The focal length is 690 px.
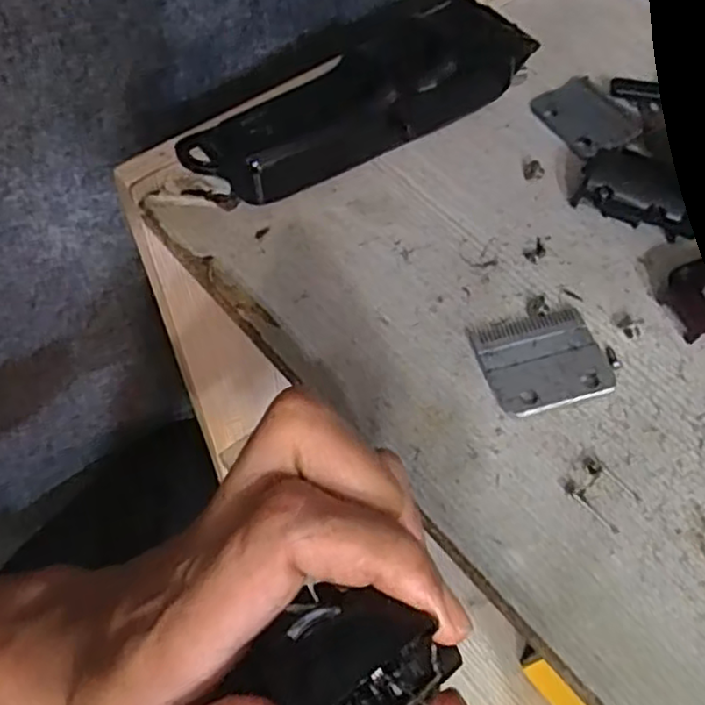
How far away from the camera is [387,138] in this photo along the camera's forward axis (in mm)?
311

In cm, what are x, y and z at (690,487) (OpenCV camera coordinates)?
(11.8, 4.7, 24.1)

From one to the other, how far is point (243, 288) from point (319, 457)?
13.2 cm

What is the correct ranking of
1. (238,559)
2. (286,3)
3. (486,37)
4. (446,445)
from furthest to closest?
(286,3)
(486,37)
(446,445)
(238,559)

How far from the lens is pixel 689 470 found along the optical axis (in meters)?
0.244

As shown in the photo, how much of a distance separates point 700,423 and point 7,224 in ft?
1.362

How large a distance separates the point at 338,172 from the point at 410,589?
20.7cm

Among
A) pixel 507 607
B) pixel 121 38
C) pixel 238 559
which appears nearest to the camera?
pixel 238 559

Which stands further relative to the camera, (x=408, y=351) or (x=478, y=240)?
(x=478, y=240)

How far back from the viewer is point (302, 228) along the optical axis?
0.301 m

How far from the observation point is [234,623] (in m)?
0.155

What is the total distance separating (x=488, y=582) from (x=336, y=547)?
92mm

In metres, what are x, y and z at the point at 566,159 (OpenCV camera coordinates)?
(0.100, -0.091, 0.324)

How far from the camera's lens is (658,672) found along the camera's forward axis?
209mm

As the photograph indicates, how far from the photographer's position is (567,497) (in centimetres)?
23.8

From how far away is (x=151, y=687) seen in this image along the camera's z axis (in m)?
0.159

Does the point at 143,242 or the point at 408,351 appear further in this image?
the point at 143,242

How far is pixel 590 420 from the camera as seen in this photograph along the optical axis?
0.832 ft

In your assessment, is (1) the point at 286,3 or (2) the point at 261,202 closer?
(2) the point at 261,202

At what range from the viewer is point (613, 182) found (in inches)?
11.63

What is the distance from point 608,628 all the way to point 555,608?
0.055ft

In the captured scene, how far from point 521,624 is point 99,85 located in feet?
1.254

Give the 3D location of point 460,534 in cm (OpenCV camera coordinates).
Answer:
(3.6, 6.1, 23.1)
